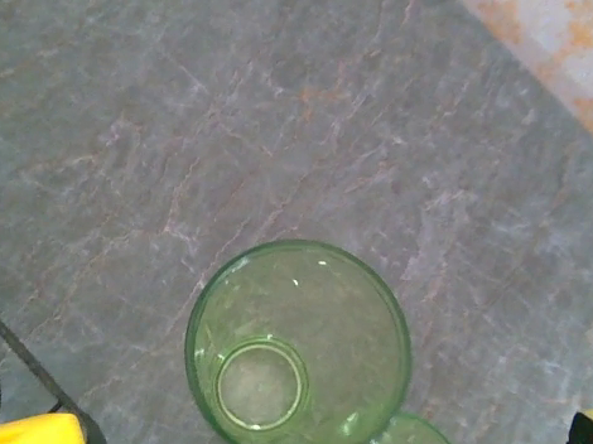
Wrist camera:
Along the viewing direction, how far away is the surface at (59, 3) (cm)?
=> ~39.2 centimetres
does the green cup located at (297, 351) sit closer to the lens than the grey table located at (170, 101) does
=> Yep
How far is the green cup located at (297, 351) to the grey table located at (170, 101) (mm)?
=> ~203 millimetres
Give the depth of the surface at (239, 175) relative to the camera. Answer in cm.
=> ~35.9 centimetres
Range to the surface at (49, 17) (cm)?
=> ~38.4 centimetres
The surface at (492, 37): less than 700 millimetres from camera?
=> Yep
